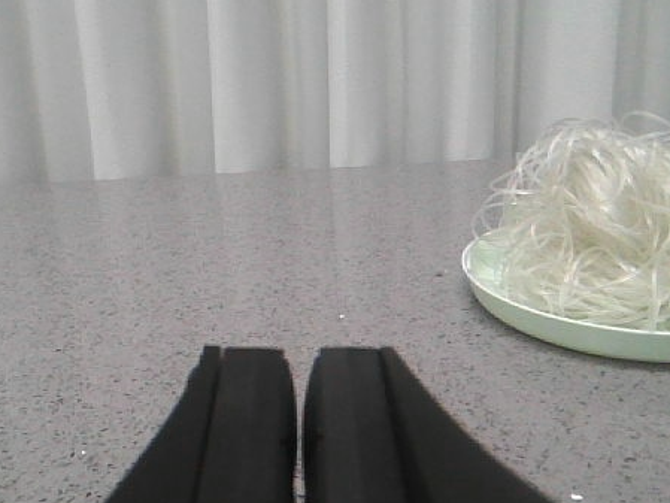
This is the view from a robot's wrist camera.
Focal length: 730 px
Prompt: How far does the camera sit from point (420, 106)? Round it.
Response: Along the camera's viewing axis, point (420, 106) is 32 in out.

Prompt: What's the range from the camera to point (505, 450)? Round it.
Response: In camera coordinates, point (505, 450) has a depth of 12 in.

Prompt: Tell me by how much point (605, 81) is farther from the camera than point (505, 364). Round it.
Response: The extra depth of point (605, 81) over point (505, 364) is 17 in.

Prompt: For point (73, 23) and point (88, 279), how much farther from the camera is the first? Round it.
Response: Subtracting the depth of point (88, 279) from that of point (73, 23) gives 10 in.

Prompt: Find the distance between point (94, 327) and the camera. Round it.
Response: From the viewpoint of this photo, point (94, 327) is 17 in away.

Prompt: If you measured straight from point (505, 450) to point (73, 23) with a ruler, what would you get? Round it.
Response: As the crow flies, point (505, 450) to point (73, 23) is 25 in.

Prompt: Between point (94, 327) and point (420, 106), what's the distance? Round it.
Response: Going straight from point (94, 327) to point (420, 106) covers 20 in.

